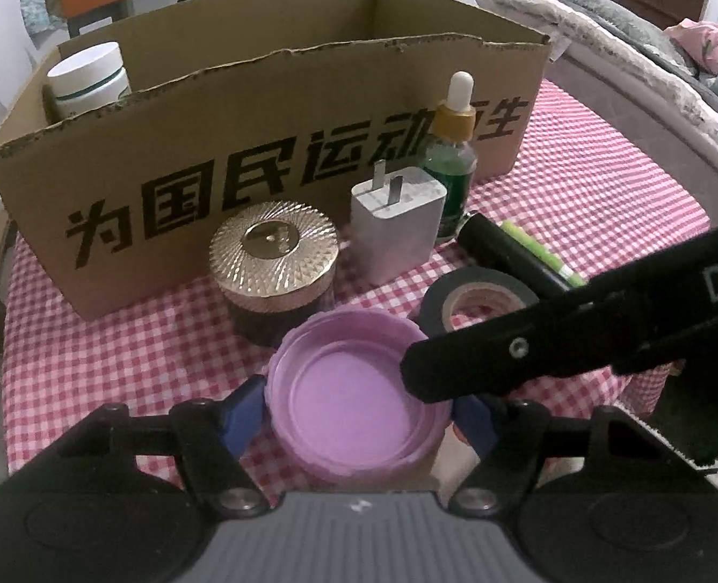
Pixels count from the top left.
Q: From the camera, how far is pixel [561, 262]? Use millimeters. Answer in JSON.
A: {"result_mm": 210}
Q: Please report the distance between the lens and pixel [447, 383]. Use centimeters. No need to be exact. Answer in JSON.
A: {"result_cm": 11}
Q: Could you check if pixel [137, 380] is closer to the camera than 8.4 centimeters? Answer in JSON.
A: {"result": false}
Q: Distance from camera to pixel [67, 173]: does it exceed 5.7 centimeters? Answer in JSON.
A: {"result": true}
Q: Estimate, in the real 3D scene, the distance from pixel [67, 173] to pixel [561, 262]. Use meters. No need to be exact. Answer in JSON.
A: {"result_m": 0.25}
